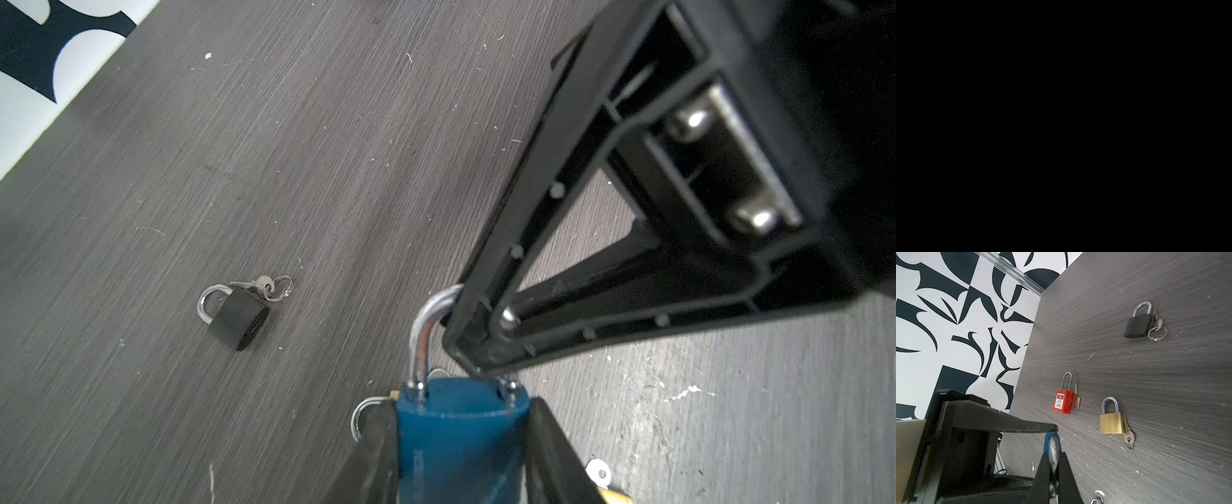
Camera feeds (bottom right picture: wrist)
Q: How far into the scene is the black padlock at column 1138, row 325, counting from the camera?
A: 0.218 metres or so.
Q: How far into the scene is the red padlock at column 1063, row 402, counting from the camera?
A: 0.294 metres or so.
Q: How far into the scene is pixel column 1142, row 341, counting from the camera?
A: 0.219 metres or so.
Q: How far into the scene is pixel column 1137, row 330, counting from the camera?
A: 0.216 metres or so.
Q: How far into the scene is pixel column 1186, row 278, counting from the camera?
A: 0.197 metres or so.
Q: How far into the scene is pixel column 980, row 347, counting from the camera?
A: 0.606 metres or so.
